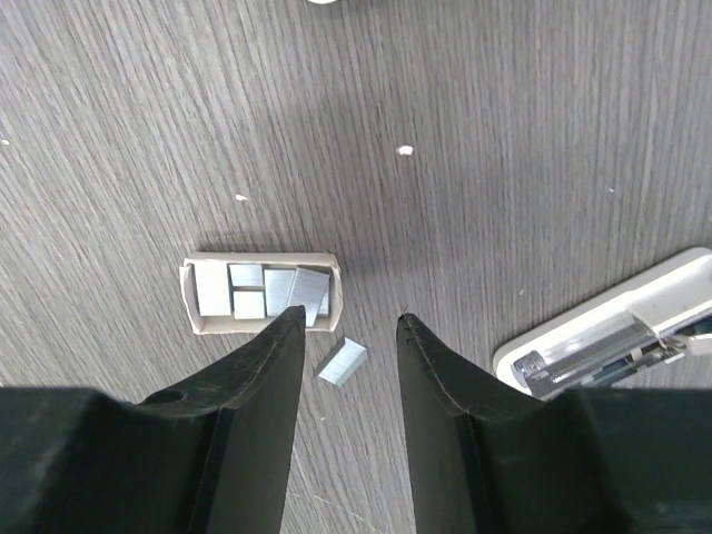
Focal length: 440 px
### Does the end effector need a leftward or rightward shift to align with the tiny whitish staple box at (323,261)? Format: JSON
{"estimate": "left"}

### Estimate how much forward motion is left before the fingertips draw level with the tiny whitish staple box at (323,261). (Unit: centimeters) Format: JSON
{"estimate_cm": 2.5}

